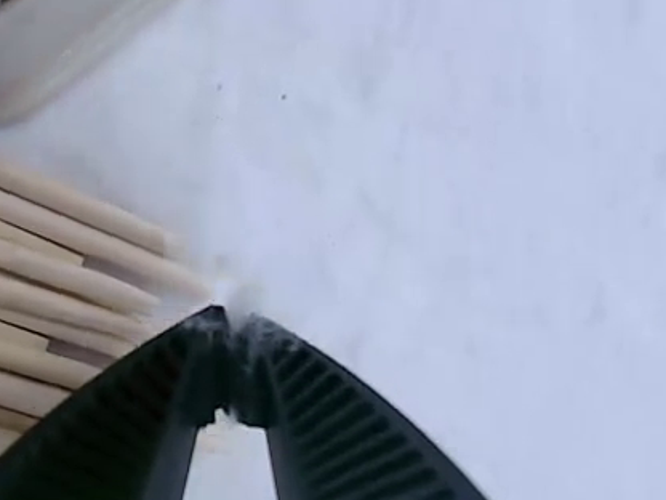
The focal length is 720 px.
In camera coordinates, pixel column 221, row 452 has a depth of 6 in.
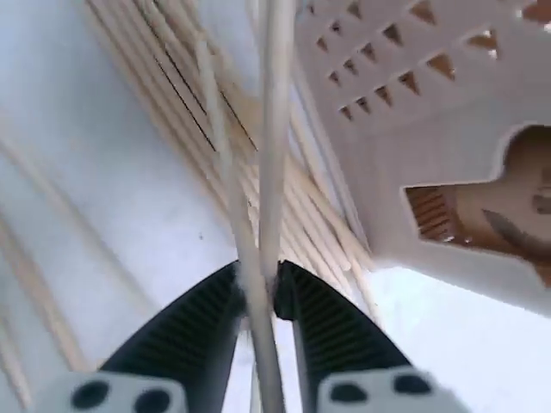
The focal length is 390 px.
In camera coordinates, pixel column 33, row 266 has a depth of 7 in.
